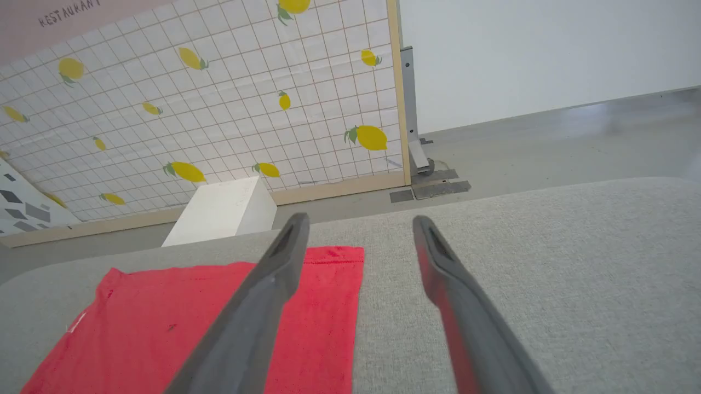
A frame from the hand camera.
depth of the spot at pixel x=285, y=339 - 0.234 metres.
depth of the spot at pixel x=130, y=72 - 0.659 metres.
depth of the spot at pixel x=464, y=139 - 1.003 metres.
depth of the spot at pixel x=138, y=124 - 0.754 metres.
